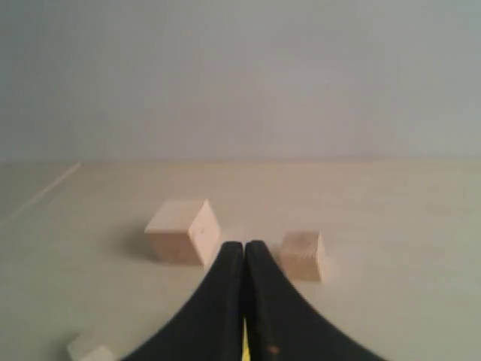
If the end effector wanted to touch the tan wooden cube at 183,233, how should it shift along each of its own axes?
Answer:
left: 79 mm; down: 207 mm; forward: 371 mm
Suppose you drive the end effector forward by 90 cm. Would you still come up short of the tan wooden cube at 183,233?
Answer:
no
